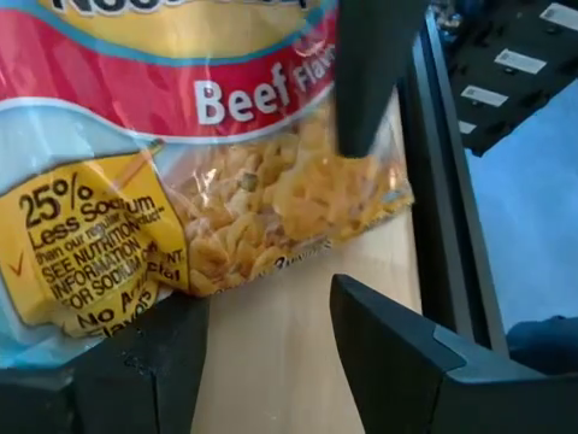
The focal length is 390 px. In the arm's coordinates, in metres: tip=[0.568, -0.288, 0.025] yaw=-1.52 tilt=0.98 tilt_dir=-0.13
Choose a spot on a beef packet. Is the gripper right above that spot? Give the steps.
Beef packet: at (143, 157)
Going straight down, the gripper lands at: (251, 309)
Error right in the picture ≈ -0.038 m
Error up in the picture ≈ 0.012 m
Picture right, in the arm's axes = (cos(yaw), sin(yaw)) = (cos(-1.52), sin(-1.52)) = (0.051, -0.999)
Picture up, in the arm's axes = (-sin(yaw), cos(yaw)) = (0.999, 0.051)
Move = error right · picture right + error up · picture up = -0.038 · (0.051, -0.999) + 0.012 · (0.999, 0.051) = (0.010, 0.039) m
New position = tip + move = (0.568, -0.288) + (0.010, 0.039) = (0.578, -0.249) m
Distance to move = √(0.010² + 0.039²) = 0.040 m
Lined up (within 0.02 m)? 0.040 ≥ 0.02, so no
